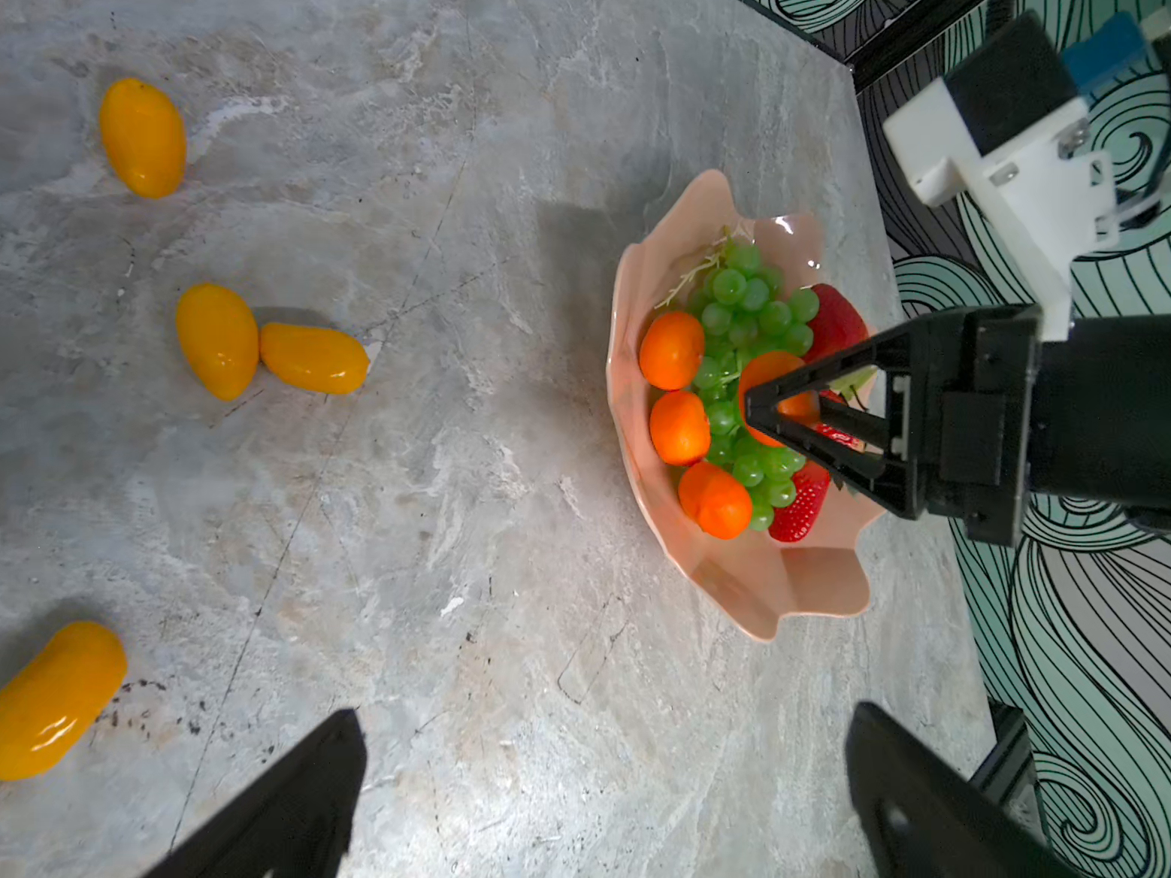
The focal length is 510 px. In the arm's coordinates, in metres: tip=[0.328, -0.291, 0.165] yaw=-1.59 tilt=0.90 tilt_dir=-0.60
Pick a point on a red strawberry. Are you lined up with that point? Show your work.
Red strawberry: at (791, 525)
Where the gripper would land if lowered vertically: (405, 639)
Error right in the image ≈ 0.212 m
Error up in the image ≈ 0.051 m
Image right, in the arm's axes = (cos(yaw), sin(yaw)) = (cos(-1.59), sin(-1.59)) = (-0.019, -1.000)
Image up, in the arm's axes = (-sin(yaw), cos(yaw)) = (1.000, -0.019)
Move = error right * image right + error up * image up = 0.212 * (-0.019, -1.000) + 0.051 * (1.000, -0.019) = (0.047, -0.213) m
Goal = tip + move = (0.328, -0.291) + (0.047, -0.213) = (0.375, -0.504) m
Length of the move = sqrt(0.047^2 + (-0.213)^2) = 0.218 m
Lined up (within 0.02 m)? 0.218 >= 0.02, so no
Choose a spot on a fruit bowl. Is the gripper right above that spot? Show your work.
Fruit bowl: at (766, 579)
Where the gripper would land if lowered vertically: (405, 639)
Error right in the image ≈ 0.187 m
Error up in the image ≈ 0.022 m
Image right, in the arm's axes = (cos(yaw), sin(yaw)) = (cos(-1.59), sin(-1.59)) = (-0.019, -1.000)
Image up, in the arm's axes = (-sin(yaw), cos(yaw)) = (1.000, -0.019)
Move = error right * image right + error up * image up = 0.187 * (-0.019, -1.000) + 0.022 * (1.000, -0.019) = (0.018, -0.187) m
Goal = tip + move = (0.328, -0.291) + (0.018, -0.187) = (0.346, -0.478) m
Length of the move = sqrt(0.018^2 + (-0.187)^2) = 0.188 m
Lined up (within 0.02 m)? 0.188 >= 0.02, so no
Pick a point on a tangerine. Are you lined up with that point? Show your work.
Tangerine: at (671, 349)
Where the gripper would land if lowered vertically: (405, 639)
Error right in the image ≈ 0.116 m
Error up in the image ≈ 0.135 m
Image right, in the arm's axes = (cos(yaw), sin(yaw)) = (cos(-1.59), sin(-1.59)) = (-0.019, -1.000)
Image up, in the arm's axes = (-sin(yaw), cos(yaw)) = (1.000, -0.019)
Move = error right * image right + error up * image up = 0.116 * (-0.019, -1.000) + 0.135 * (1.000, -0.019) = (0.133, -0.119) m
Goal = tip + move = (0.328, -0.291) + (0.133, -0.119) = (0.461, -0.410) m
Length of the move = sqrt(0.133^2 + (-0.119)^2) = 0.178 m
Lined up (within 0.02 m)? 0.178 >= 0.02, so no
